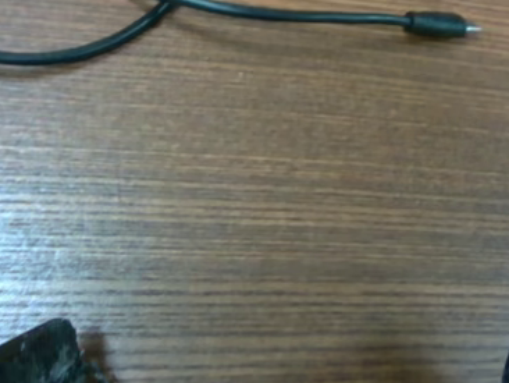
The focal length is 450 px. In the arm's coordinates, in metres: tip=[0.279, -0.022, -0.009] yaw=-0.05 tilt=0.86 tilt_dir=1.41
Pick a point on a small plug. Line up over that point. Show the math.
Small plug: at (438, 24)
Going straight down, the gripper lands at: (287, 353)
Error right in the picture ≈ 0.048 m
Error up in the picture ≈ 0.102 m
Picture right, in the arm's axes = (cos(yaw), sin(yaw)) = (cos(-0.05), sin(-0.05)) = (0.999, -0.050)
Picture up, in the arm's axes = (-sin(yaw), cos(yaw)) = (0.050, 0.999)
Move = error right × picture right + error up × picture up = 0.048 × (0.999, -0.050) + 0.102 × (0.050, 0.999) = (0.053, 0.099) m
New position = tip + move = (0.279, -0.022) + (0.053, 0.099) = (0.332, 0.077) m
Distance to move = √(0.053² + 0.099²) = 0.112 m
Already lined up (within 0.02 m)? 0.112 ≥ 0.02, so no
